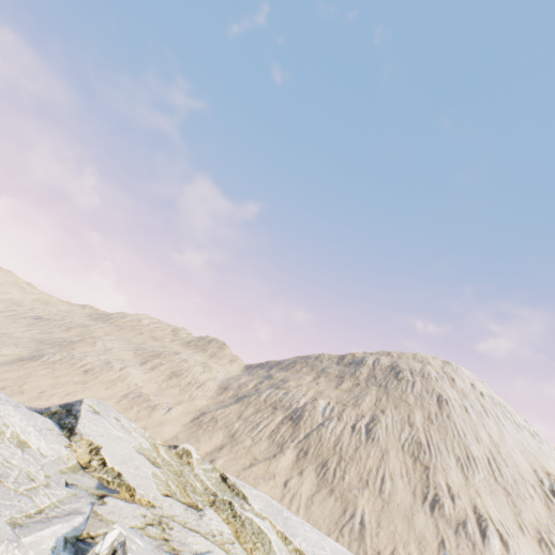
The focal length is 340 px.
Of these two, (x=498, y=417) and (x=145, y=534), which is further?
(x=498, y=417)

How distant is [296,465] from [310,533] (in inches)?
1520

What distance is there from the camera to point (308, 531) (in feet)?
58.0

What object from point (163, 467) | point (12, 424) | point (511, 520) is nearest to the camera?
point (12, 424)

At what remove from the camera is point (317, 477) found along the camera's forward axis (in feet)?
166

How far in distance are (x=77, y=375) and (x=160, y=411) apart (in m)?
18.9

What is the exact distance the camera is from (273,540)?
15.7m

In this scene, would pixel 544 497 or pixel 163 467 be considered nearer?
pixel 163 467

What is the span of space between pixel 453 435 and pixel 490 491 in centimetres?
1125

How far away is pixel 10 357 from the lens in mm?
75395

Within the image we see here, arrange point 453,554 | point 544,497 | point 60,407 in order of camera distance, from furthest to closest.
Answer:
point 544,497, point 453,554, point 60,407

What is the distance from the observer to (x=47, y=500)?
11131 mm

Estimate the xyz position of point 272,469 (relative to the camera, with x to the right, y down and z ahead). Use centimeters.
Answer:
(-49, 2811, 5093)

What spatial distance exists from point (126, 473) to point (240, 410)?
189 ft

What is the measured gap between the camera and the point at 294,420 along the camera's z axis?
64.2 meters

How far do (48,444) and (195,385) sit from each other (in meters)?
70.9

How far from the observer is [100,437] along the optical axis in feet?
51.6

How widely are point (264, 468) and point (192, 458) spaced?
124ft

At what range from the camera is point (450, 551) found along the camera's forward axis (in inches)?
1579

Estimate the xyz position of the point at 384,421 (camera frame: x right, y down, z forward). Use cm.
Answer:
(2005, 2700, 6369)

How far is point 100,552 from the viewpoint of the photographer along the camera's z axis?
329 inches

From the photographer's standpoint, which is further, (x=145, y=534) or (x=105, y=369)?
(x=105, y=369)

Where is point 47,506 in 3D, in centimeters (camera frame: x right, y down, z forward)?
(-686, 691, 1095)
